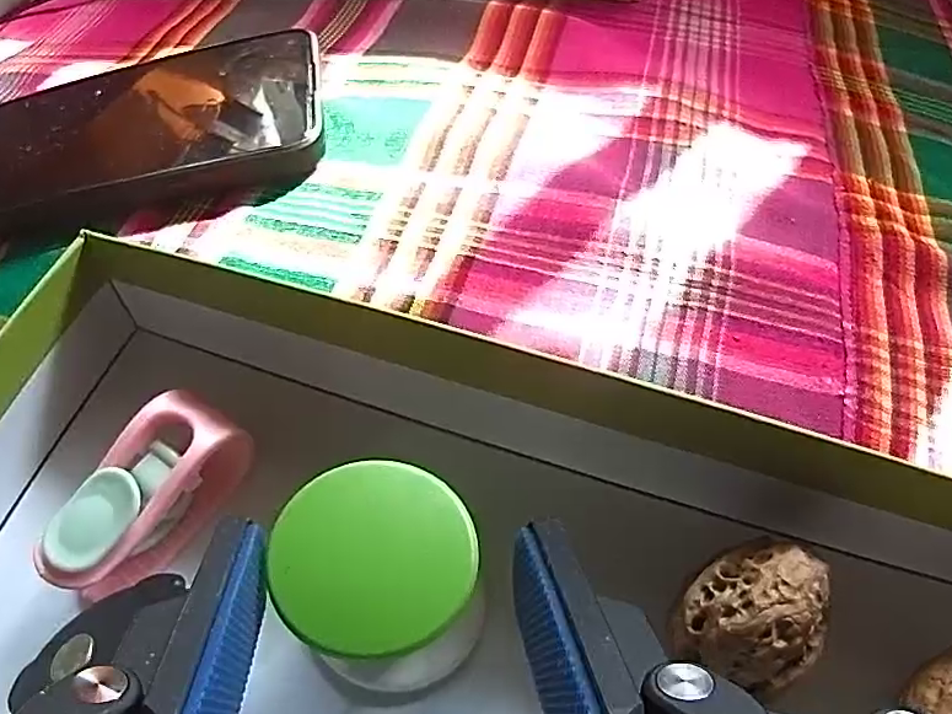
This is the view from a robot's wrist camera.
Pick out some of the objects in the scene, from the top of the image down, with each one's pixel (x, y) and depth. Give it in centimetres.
pink and mint clip: [165, 479]; 13.8 cm
green round lid jar: [372, 564]; 11.3 cm
brown walnut: [756, 617]; 9.9 cm

